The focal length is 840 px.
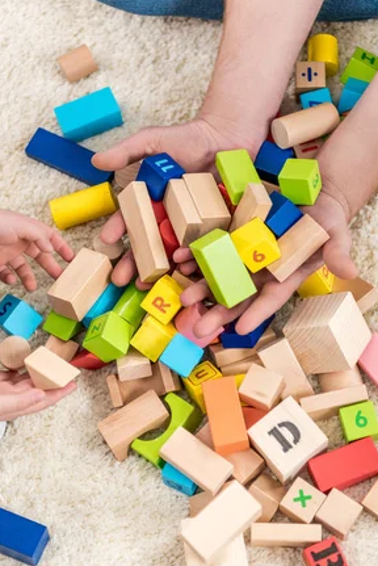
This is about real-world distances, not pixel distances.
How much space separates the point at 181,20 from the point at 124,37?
9cm

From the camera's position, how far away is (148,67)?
1254 mm

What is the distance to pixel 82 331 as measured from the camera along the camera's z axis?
1.08 m

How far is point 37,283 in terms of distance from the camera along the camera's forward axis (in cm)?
112

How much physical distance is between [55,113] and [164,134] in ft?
0.66

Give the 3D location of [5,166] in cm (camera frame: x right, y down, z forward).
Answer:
(-26, -17, 120)

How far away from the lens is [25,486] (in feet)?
3.22

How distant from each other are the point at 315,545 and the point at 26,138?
687 mm

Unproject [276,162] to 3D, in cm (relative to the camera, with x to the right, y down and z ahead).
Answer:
(11, -16, 109)

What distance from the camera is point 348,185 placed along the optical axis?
105cm

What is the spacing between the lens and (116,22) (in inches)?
50.6

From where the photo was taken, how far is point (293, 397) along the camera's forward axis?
3.29ft

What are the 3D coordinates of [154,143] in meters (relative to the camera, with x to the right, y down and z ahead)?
(-0.04, -0.18, 1.07)

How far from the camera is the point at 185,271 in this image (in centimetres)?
102

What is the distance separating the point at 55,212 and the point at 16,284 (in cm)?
11

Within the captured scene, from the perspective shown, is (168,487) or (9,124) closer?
(168,487)

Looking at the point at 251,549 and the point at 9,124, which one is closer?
the point at 251,549

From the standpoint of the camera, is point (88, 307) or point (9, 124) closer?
point (88, 307)

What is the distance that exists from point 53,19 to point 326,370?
0.70 meters

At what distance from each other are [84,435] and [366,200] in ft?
1.52

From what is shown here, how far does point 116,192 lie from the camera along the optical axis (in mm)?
1156
